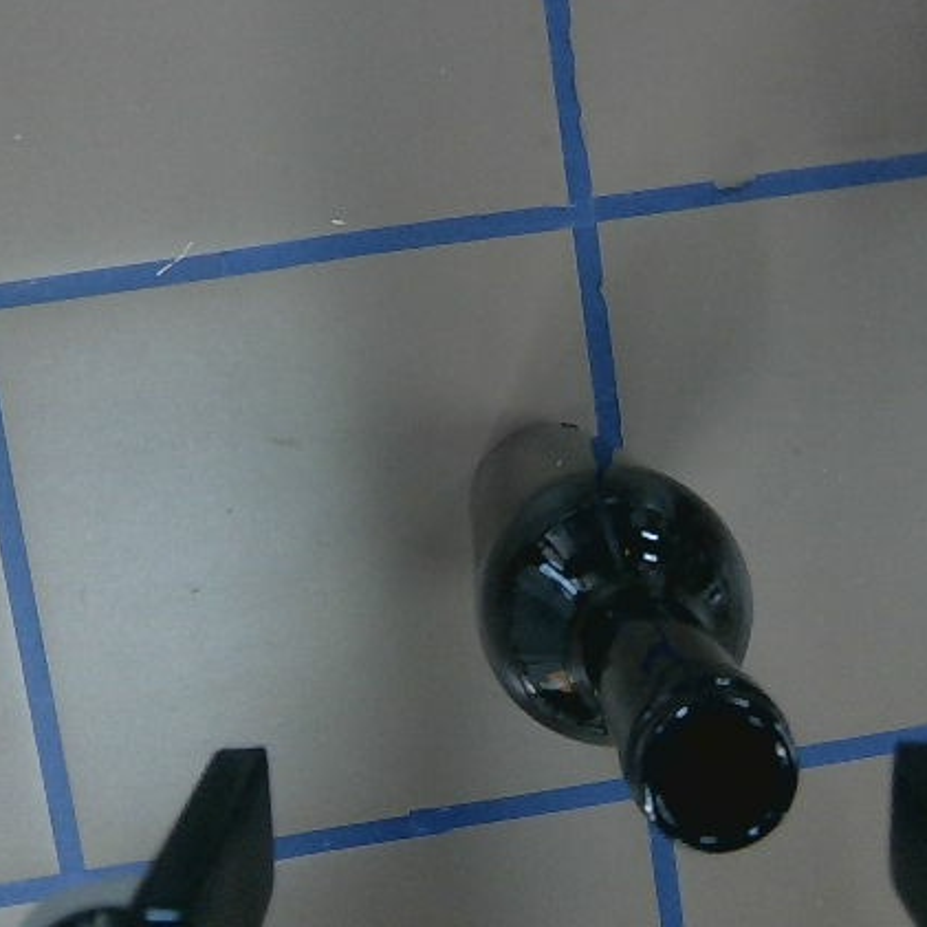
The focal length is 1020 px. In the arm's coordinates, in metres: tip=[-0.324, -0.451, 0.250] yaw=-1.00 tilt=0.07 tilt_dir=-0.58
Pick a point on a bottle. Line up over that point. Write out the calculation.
Bottle: at (613, 575)
Where the gripper would land: (525, 611)
Gap right in the image ~ 0.020 m
Gap up in the image ~ 0.010 m
Image right, in the arm's axes = (cos(yaw), sin(yaw)) = (cos(-1.00), sin(-1.00)) = (0.540, -0.841)
Image up, in the arm's axes = (-sin(yaw), cos(yaw)) = (0.841, 0.540)
Move = gap right * image right + gap up * image up = 0.020 * (0.540, -0.841) + 0.010 * (0.841, 0.540) = (0.019, -0.011) m
New position = tip + move = (-0.324, -0.451) + (0.019, -0.011) = (-0.305, -0.462) m
Length of the move = sqrt(0.019**2 + (-0.011)**2) = 0.022 m
Lined up already (within 0.02 m)? 0.022 >= 0.02, so no
